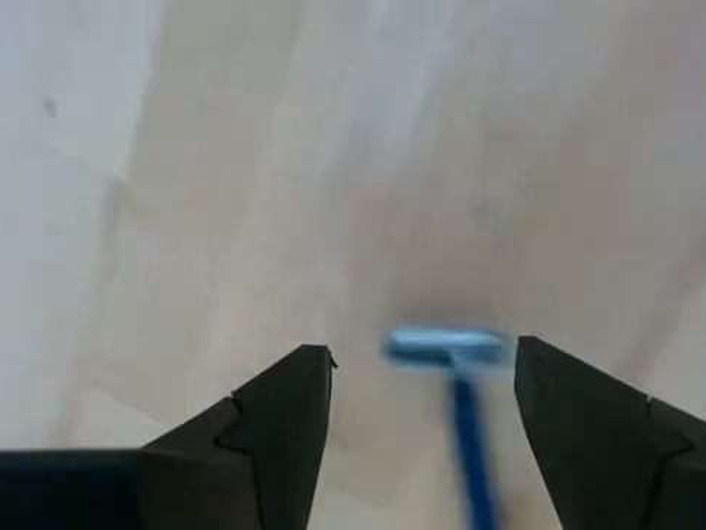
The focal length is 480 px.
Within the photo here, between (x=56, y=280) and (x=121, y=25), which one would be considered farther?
(x=56, y=280)

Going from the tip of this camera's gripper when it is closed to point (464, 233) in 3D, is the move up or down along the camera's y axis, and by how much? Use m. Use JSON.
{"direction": "up", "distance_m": 0.030}

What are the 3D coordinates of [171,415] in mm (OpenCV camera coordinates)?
(-79, 66, 210)

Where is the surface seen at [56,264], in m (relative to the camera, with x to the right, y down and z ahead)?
(-0.123, 0.000, 0.203)

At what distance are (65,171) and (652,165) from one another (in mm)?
206

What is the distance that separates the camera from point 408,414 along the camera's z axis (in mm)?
178

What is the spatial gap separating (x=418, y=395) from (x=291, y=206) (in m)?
0.082

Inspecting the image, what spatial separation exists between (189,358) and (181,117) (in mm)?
95

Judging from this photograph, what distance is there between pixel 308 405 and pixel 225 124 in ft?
0.378

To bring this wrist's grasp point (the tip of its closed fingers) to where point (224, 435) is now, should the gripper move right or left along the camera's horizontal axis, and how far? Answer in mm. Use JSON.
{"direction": "left", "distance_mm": 33}

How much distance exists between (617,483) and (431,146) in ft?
0.356

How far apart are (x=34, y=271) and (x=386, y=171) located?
0.520 feet

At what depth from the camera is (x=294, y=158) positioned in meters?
0.162

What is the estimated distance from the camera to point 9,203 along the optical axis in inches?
7.90

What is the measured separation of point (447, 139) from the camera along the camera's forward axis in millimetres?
147

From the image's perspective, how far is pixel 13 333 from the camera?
221 mm

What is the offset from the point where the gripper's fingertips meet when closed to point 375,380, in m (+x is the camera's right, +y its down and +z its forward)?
(-0.007, 0.023, 0.069)

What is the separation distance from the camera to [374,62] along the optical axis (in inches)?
5.78

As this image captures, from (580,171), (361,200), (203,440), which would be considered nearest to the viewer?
(203,440)

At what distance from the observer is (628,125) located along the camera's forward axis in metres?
0.132

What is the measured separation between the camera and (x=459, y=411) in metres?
0.172

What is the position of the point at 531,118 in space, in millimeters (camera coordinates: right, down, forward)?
(53, -43, 139)

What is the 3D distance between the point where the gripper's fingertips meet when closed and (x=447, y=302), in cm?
5.6

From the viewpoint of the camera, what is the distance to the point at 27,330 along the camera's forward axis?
0.716ft

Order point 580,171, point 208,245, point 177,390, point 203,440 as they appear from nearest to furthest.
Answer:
point 203,440 → point 580,171 → point 208,245 → point 177,390

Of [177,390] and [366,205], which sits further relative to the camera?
[177,390]

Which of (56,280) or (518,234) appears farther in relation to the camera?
(56,280)
